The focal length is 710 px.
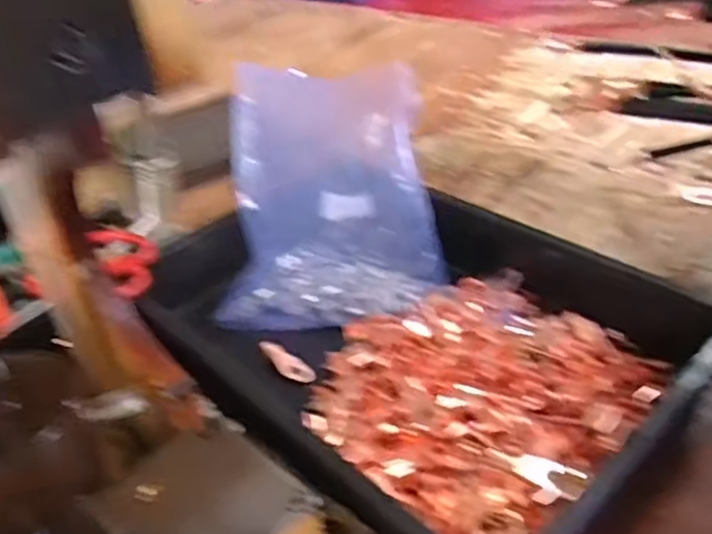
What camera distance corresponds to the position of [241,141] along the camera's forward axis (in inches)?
23.36

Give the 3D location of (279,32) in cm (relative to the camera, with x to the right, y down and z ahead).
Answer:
(-12.5, -38.3, 116.4)

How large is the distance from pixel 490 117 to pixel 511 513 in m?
0.566

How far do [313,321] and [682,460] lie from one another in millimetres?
264

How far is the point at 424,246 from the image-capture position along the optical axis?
1.791 feet

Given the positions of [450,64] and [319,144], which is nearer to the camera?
[319,144]

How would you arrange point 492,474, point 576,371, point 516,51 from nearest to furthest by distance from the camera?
1. point 492,474
2. point 576,371
3. point 516,51

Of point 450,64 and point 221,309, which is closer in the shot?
point 221,309

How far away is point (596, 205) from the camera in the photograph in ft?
2.156

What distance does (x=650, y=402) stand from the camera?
0.431m

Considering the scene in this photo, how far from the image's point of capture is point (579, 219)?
2.127 feet

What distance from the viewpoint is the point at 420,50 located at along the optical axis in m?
1.036

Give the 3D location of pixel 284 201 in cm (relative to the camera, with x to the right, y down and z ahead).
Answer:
(-6.0, -5.5, 59.1)

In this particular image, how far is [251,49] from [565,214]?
0.634 metres

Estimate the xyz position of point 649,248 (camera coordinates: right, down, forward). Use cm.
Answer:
(24.2, -1.5, 59.8)

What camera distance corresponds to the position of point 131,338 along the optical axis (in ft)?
1.287

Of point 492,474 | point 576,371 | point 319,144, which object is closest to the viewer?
point 492,474

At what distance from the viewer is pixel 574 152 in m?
0.742

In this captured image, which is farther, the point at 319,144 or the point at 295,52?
the point at 295,52

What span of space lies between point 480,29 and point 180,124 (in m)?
0.468

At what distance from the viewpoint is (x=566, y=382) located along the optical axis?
1.494ft

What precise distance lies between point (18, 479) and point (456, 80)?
28.96 inches

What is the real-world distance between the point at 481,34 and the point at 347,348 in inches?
26.85
